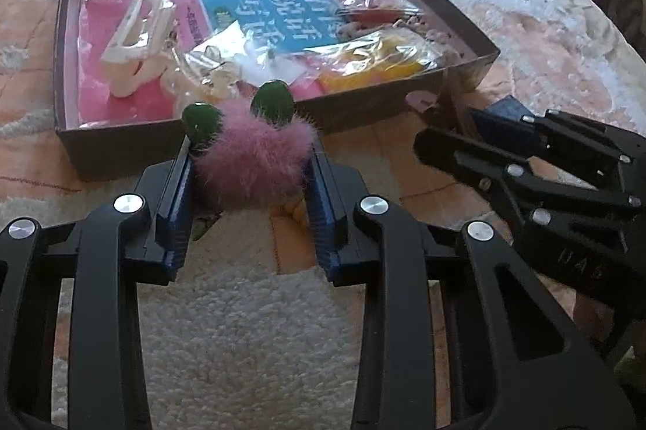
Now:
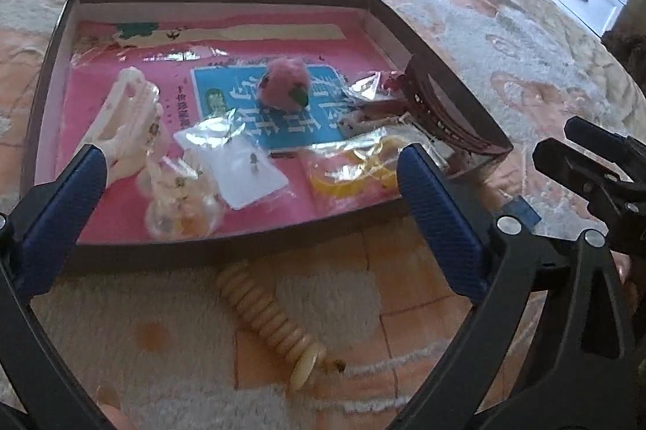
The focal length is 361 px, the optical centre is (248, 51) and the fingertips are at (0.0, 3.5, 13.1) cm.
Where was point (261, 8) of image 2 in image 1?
out of view
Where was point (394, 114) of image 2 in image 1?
[387, 22]
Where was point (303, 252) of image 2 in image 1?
[325, 138]
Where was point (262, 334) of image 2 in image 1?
[295, 216]
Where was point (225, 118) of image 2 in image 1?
[235, 28]
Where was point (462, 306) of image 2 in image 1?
[473, 192]
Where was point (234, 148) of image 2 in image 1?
[251, 47]
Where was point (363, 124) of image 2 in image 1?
[360, 32]
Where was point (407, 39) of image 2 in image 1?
out of view
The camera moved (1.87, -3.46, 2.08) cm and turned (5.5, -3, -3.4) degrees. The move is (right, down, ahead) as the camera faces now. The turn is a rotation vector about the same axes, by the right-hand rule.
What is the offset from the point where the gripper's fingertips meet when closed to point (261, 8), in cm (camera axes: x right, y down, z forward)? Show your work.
Same point in image 1: out of view, so can't triangulate
Depth: about 34.0 cm
Right of the camera = (x - centre x) * depth / focal length = (261 - 248) * 34.0 / 361 = 1.2 cm
Down from the camera = (y - centre y) * depth / focal length = (8 - 51) * 34.0 / 361 = -4.0 cm
From the fingertips = (right, down, depth) - fingertips = (1.2, -4.0, 34.0) - (0.0, 3.5, 13.1) = (1.2, -7.5, 20.9) cm
If I closed now, would that point be between the fingertips? no
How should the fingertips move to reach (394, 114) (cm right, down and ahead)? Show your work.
Same point in image 1: (387, 22)
Lens distortion: too large to triangulate
Depth: about 24.0 cm
Right of the camera: about 10.4 cm
Down from the camera: about 4.5 cm
From the fingertips = (right, down, depth) - fingertips = (10.4, 4.5, 24.0) - (0.0, 3.5, 13.1) = (10.4, 1.0, 10.9) cm
If I closed now, would that point be between the fingertips? no
